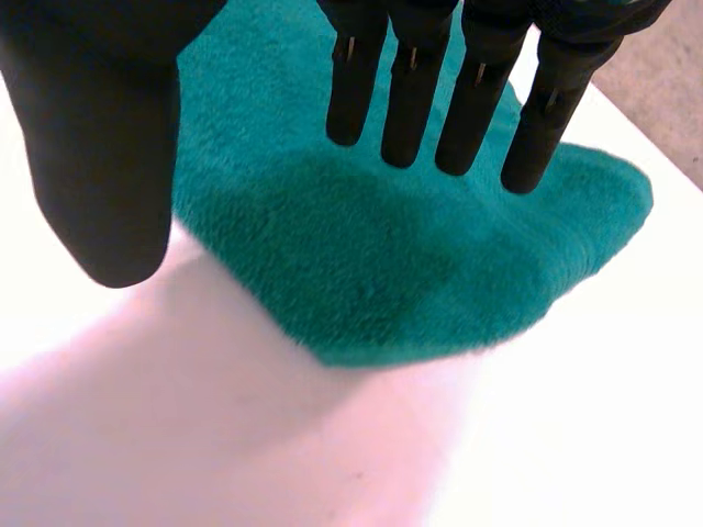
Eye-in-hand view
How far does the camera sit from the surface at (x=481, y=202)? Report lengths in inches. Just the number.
9.6
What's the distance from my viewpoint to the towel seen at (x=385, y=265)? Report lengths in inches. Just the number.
7.5
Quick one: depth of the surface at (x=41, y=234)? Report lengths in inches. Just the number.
5.4
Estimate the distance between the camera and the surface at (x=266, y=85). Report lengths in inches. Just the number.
8.4
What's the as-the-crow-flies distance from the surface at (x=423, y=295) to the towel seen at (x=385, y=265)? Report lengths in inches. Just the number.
0.9
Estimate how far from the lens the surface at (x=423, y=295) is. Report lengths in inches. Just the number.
7.5
